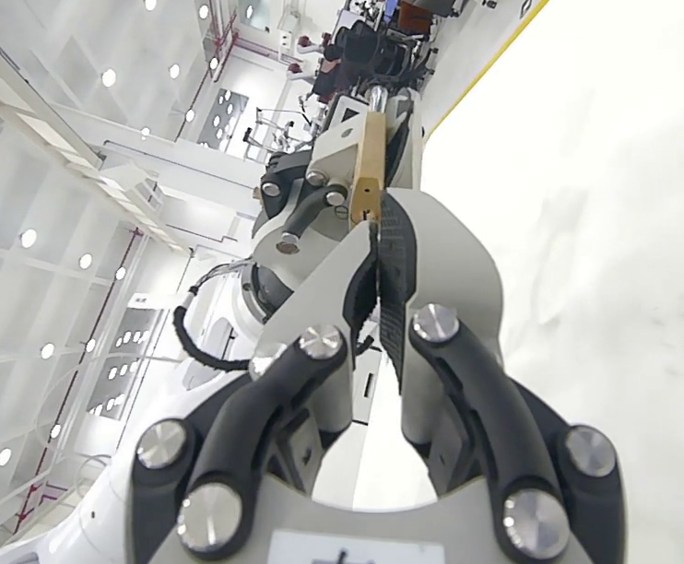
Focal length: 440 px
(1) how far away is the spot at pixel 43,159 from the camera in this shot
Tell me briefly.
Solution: Roughly 4.46 meters.
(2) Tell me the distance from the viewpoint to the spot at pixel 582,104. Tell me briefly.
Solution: Estimated at 0.31 meters.
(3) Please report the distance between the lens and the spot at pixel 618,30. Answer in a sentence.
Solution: Its depth is about 0.29 meters.
